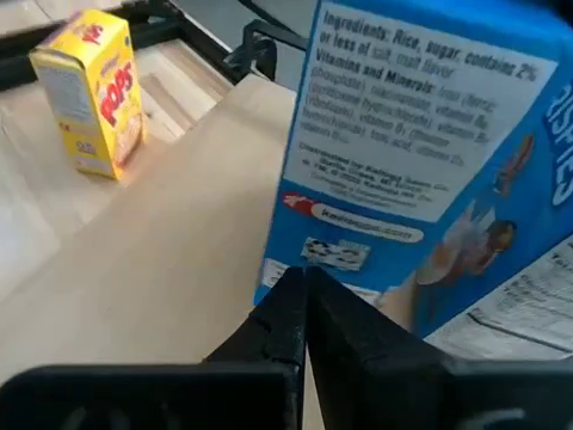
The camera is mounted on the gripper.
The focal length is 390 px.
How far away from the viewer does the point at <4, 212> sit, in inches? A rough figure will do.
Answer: About 13in
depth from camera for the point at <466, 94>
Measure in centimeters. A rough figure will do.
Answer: About 7cm
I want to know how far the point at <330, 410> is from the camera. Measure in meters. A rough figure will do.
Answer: About 0.08m
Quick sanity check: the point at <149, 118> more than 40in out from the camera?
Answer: No
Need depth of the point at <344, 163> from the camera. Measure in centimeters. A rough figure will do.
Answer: About 9cm
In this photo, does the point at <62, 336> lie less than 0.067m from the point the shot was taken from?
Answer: No
